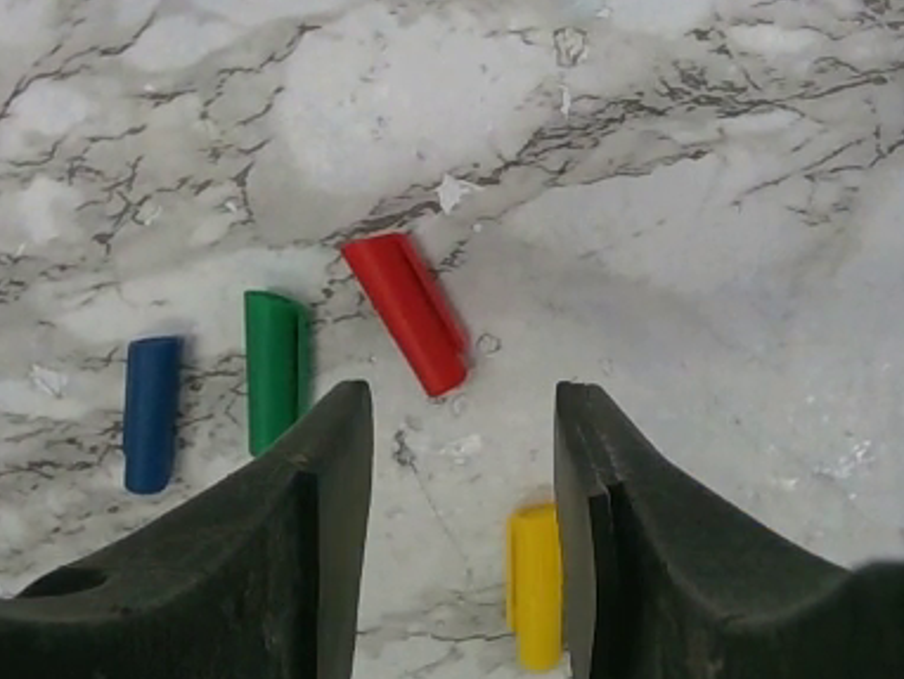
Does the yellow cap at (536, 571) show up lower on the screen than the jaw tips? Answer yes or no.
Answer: yes
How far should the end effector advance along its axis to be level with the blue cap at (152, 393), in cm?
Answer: 4.8 cm
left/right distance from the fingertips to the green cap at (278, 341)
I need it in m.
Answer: left by 0.047 m
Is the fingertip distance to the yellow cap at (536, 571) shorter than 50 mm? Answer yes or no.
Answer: no
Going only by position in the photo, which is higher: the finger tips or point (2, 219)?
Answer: point (2, 219)
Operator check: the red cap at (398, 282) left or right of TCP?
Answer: left
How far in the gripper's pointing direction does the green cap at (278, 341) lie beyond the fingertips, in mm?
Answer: 53 mm
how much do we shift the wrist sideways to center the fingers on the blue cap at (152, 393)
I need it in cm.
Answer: left by 8.1 cm
